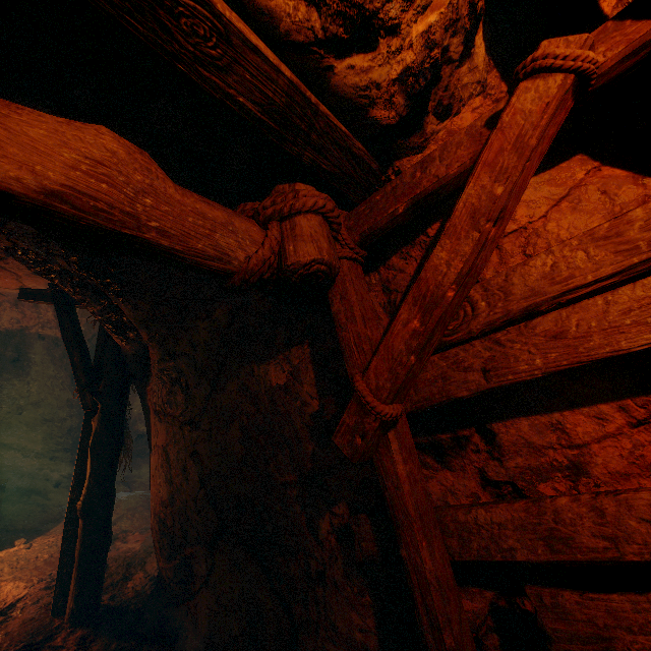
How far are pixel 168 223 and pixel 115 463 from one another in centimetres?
450

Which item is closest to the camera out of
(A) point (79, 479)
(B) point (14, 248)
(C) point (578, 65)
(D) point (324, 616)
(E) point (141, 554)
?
(C) point (578, 65)

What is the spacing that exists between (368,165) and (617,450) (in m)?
1.87

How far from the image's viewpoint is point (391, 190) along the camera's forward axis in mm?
1821

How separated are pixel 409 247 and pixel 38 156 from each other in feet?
5.92

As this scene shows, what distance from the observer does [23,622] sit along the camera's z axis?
4.04 metres

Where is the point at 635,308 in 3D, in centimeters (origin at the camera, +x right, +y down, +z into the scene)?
(117, -6, 123)

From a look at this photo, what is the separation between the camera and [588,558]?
121cm

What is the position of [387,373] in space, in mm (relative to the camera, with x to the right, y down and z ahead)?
(280, 219, 1479)

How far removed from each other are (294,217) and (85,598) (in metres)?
5.49

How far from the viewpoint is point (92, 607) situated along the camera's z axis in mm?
4152

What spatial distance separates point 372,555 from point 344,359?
1066 mm

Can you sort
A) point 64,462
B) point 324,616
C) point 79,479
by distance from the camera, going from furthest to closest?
point 64,462 > point 79,479 > point 324,616

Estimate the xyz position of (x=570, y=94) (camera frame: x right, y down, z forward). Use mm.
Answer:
(930, -880, 1237)

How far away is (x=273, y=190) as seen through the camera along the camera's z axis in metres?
1.89

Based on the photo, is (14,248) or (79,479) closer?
(14,248)

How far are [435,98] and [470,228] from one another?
2.68 ft

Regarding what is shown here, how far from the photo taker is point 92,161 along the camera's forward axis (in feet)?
3.68

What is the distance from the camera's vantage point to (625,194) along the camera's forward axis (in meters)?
1.57

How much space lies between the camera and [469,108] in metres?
1.78

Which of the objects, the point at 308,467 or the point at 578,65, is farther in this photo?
the point at 308,467

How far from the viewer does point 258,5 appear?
1.14 m
